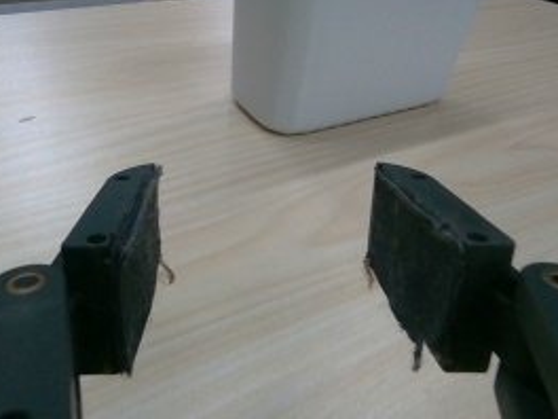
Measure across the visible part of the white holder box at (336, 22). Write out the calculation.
Actual size ≈ 14.2 cm
Edges: (235, 22), (472, 22)
Apparent size = 472 − 235 = 237 px
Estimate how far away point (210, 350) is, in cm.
15.0
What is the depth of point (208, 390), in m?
0.139
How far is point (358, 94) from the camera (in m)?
0.264
